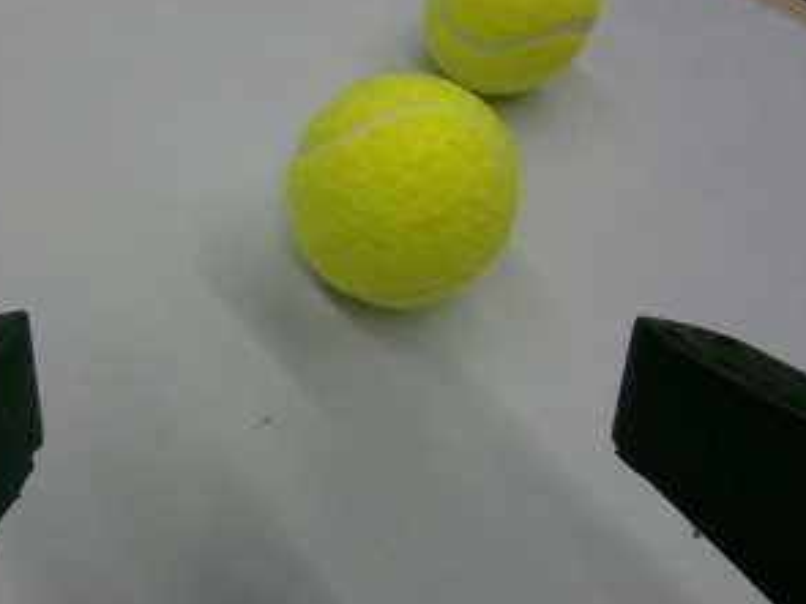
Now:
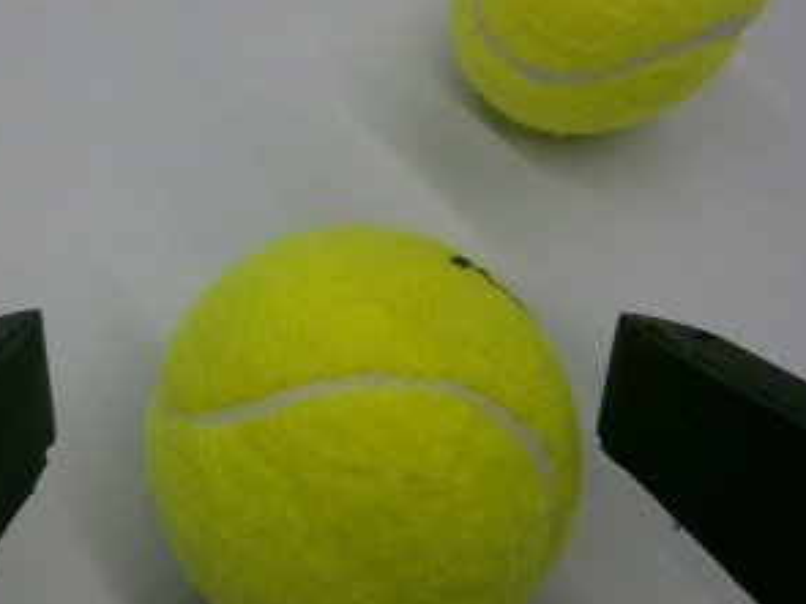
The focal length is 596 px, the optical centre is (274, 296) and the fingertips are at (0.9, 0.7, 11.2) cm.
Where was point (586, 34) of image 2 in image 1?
[506, 19]
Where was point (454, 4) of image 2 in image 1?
[427, 9]
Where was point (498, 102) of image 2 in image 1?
[453, 70]
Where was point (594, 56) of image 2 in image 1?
[510, 32]
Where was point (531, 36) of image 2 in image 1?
[476, 22]
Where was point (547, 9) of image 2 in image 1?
[485, 5]
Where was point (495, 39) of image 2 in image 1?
[455, 25]
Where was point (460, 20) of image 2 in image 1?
[431, 18]
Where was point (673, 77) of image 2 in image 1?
[553, 50]
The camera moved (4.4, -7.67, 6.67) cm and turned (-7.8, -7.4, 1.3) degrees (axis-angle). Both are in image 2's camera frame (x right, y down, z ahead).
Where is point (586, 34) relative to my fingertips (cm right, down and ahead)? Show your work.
Same point in image 1: (506, 19)
Lens distortion: small
Without the rotation = (506, 19) rotated by (7.8, 7.4, -1.3) degrees = (615, -117)
Parallax in y = -117 - 34 = -151 px
Pixels from centre = -117 - 296 = -413 px
Depth = (focal length · move down - pixels from centre · move ahead) / parallax = (596 · (-7.67) - (-413) · 6.67) / (-151) = (-4571.32 - (-2754.71)) / (-151) = -1816.61 / (-151) = 12.0 cm
Right of the camera = (x - centre x) · depth / focal length = (586 - 274) · 12.0 / 596 = 6.3 cm
Down from the camera = (y - centre y) · depth / focal length = (34 - 296) · 12.0 / 596 = -5.3 cm
Offset = (right, down, depth) - fingertips = (6.3, -5.3, 12.0) - (0.9, 0.7, 11.2) = (5.4, -6.0, 0.8) cm
Would closing now pinch that exact spot? no
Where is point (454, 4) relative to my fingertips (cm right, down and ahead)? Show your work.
Same point in image 1: (427, 9)
Lens distortion: small
Without the rotation = (427, 9) rotated by (7.8, 7.4, -1.3) degrees = (521, -120)
Parallax in y = -120 - 4 = -124 px
Pixels from centre = -120 - 296 = -416 px
Depth = (focal length · move down - pixels from centre · move ahead) / parallax = (596 · (-7.67) - (-416) · 6.67) / (-124) = (-4571.32 - (-2774.72)) / (-124) = -1796.6 / (-124) = 14.5 cm
Right of the camera = (x - centre x) · depth / focal length = (454 - 274) · 14.5 / 596 = 4.4 cm
Down from the camera = (y - centre y) · depth / focal length = (4 - 296) · 14.5 / 596 = -7.1 cm
Offset = (right, down, depth) - fingertips = (4.4, -7.1, 14.5) - (0.9, 0.7, 11.2) = (3.5, -7.8, 3.3) cm
Would closing now pinch that exact spot? no
